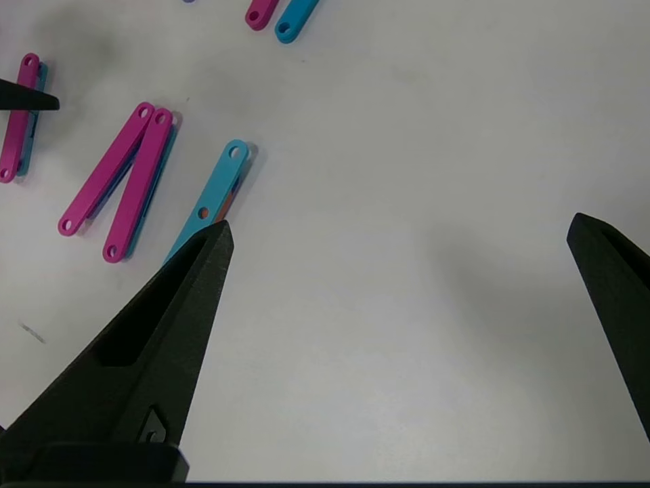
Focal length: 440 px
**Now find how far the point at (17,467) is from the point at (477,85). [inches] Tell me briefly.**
Around 11.7 inches.

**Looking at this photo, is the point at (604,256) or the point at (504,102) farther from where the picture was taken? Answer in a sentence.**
It would be the point at (504,102).

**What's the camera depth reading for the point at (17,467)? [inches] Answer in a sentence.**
It's roughly 2.6 inches from the lens.

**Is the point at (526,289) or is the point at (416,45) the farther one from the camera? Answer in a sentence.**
I think the point at (416,45).

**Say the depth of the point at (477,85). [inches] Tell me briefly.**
Around 11.3 inches.

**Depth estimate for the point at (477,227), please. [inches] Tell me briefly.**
About 10.4 inches.

